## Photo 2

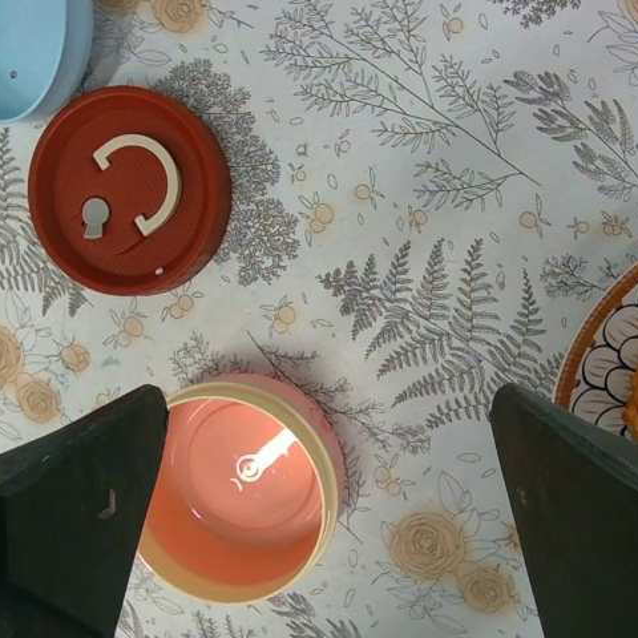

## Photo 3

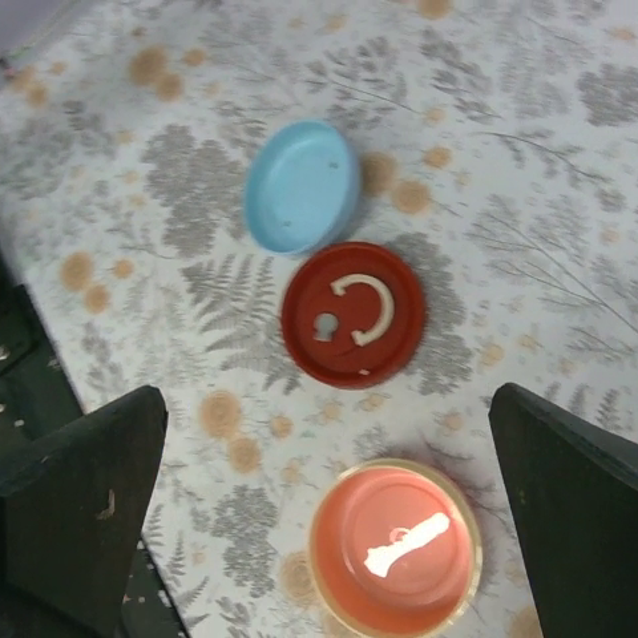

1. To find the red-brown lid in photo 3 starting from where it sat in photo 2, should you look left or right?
Right.
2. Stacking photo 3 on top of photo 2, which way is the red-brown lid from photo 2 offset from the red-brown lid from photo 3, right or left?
Left.
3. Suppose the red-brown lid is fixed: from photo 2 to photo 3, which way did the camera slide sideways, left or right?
Left.
